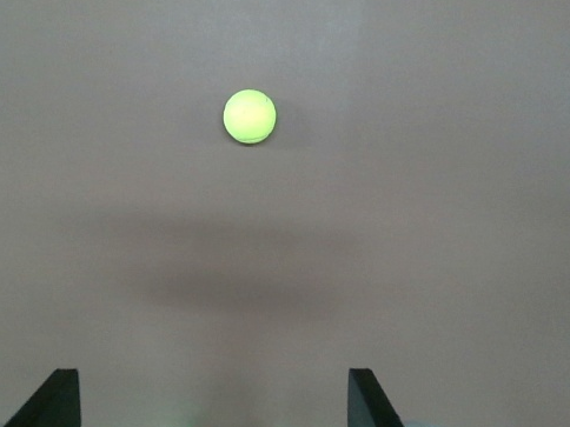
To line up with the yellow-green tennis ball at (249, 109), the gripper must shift right.
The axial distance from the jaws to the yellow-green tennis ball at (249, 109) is 40.5 centimetres.
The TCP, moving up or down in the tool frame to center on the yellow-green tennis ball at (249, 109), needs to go 14.2 centimetres up.
